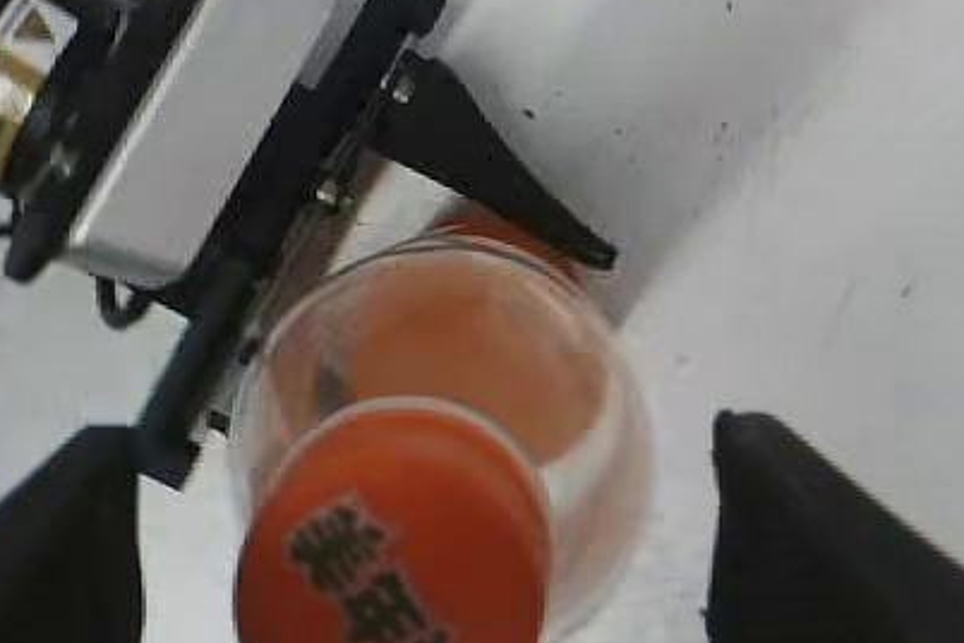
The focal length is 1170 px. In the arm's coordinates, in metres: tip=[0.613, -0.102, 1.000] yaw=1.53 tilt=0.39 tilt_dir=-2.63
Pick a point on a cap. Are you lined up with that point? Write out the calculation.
Cap: at (389, 579)
Spot straight below the gripper: (428, 516)
Gap right in the picture ≈ -0.001 m
Gap up in the picture ≈ -0.001 m
Picture right, in the arm's axes = (cos(yaw), sin(yaw)) = (cos(1.53), sin(1.53)) = (0.041, 0.999)
Picture up, in the arm's axes = (-sin(yaw), cos(yaw)) = (-0.999, 0.041)
Move = gap right · picture right + gap up · picture up = -0.001 · (0.041, 0.999) + (-0.001) · (-0.999, 0.041) = (0.001, -0.001) m
Target = tip + move = (0.613, -0.102) + (0.001, -0.001) = (0.614, -0.103) m
Distance to move = √(0.001² + (-0.001)²) = 0.001 m
Lined up (within 0.02 m)? 0.001 < 0.02, so yes
